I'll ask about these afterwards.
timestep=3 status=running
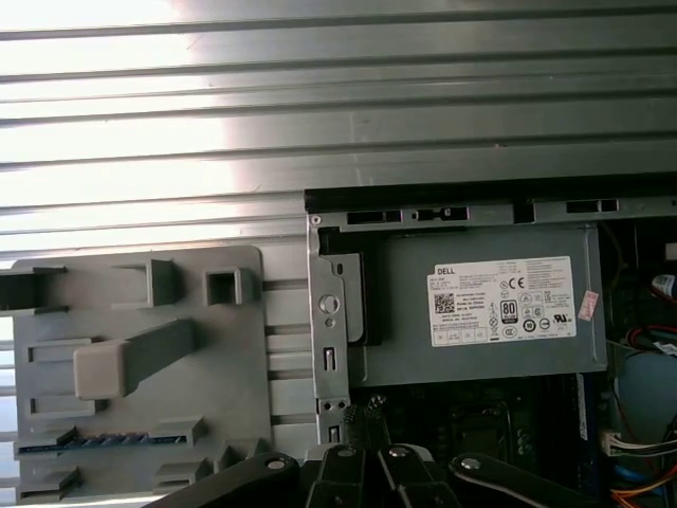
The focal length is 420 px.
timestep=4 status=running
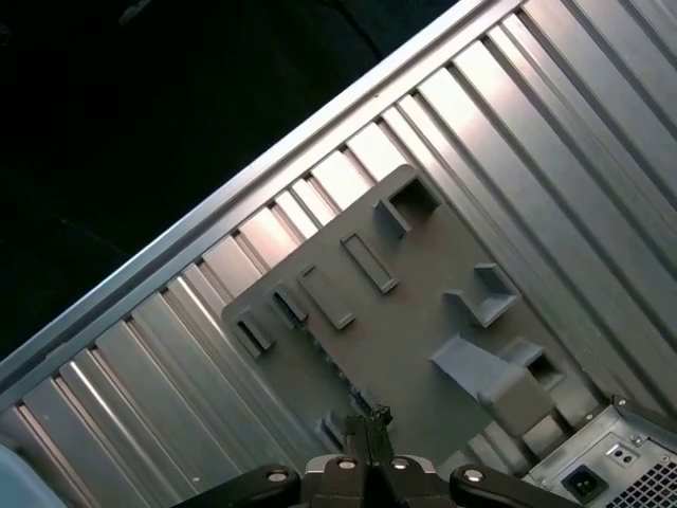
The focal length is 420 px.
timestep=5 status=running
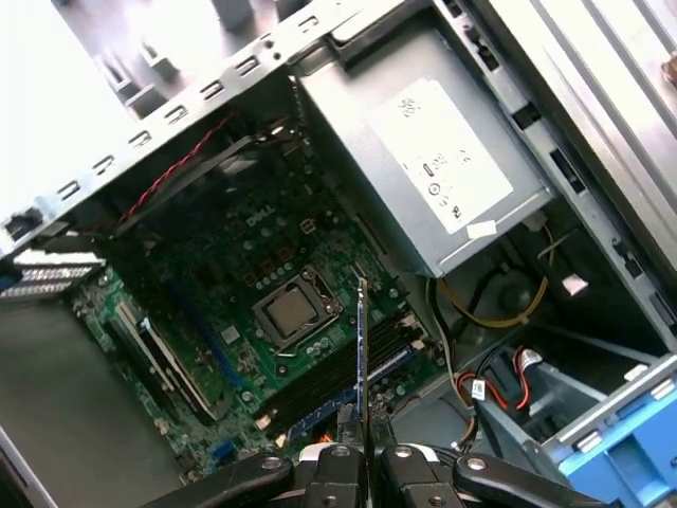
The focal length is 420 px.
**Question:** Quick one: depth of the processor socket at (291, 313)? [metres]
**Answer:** 0.362

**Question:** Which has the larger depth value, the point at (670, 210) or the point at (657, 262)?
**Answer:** point at (670, 210)

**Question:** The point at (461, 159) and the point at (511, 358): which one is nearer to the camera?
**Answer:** point at (461, 159)

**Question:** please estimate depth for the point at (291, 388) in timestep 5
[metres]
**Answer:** 0.363

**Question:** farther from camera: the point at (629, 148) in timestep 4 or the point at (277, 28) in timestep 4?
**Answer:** point at (277, 28) in timestep 4

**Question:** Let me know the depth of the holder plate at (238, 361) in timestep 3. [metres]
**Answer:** 0.367

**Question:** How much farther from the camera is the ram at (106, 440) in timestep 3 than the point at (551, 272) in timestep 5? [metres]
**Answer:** 0.120

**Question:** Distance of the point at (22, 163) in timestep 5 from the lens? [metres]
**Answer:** 0.378

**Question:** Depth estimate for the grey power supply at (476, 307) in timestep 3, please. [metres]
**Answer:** 0.219

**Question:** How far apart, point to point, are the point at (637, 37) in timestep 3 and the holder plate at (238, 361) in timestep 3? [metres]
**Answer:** 0.473

